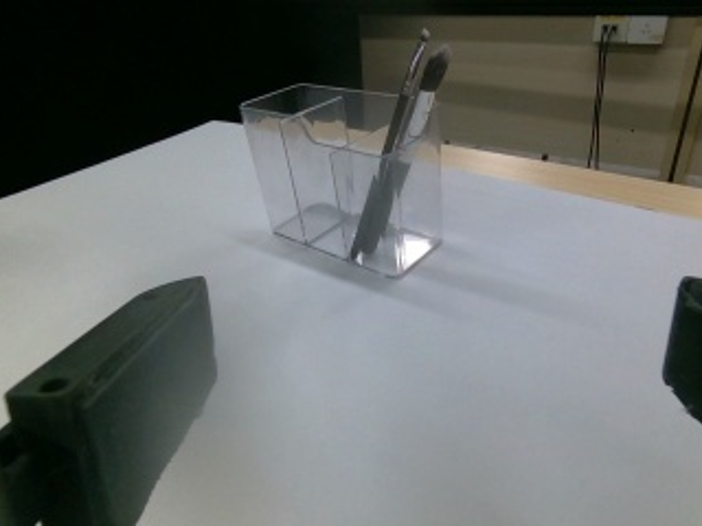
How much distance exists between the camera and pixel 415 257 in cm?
31.5

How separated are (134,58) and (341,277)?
0.781 m

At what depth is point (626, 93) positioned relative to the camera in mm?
1242

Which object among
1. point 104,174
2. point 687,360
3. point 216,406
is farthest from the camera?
point 104,174

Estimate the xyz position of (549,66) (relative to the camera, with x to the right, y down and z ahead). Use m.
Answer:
(0.576, -0.571, 1.328)

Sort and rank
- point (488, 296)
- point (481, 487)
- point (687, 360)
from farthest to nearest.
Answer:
point (488, 296) → point (481, 487) → point (687, 360)

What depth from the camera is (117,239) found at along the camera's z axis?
1.340 ft

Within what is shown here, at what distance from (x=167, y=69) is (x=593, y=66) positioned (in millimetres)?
1082

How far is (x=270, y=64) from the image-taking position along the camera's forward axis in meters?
1.131

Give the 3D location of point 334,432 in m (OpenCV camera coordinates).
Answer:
(-0.007, 0.078, 0.219)

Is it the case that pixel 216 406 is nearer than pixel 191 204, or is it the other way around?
pixel 216 406

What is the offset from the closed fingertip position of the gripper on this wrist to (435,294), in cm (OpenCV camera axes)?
(3.3, 1.3, 18.0)

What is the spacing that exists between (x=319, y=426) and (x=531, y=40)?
141.8cm

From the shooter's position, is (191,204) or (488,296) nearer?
(488,296)

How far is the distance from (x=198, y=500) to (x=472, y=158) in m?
0.419

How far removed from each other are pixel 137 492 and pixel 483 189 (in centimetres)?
37.0

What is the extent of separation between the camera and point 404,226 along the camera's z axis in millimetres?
295

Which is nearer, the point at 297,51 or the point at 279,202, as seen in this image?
the point at 279,202

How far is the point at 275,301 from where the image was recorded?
0.309m

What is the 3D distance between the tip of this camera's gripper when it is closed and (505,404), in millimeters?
132

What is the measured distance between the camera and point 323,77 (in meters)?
1.285

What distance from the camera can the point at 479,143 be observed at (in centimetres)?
160.0

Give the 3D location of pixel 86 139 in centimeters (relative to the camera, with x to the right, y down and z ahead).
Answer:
(-45.1, -21.3, 86.0)

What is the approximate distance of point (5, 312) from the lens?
0.340 meters

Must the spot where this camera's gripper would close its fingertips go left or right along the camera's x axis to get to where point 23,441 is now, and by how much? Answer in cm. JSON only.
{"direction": "left", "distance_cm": 5.9}

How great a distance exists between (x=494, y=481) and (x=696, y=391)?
0.130 meters

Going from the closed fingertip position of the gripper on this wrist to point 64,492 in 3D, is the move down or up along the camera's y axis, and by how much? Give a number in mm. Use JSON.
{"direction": "down", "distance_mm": 22}
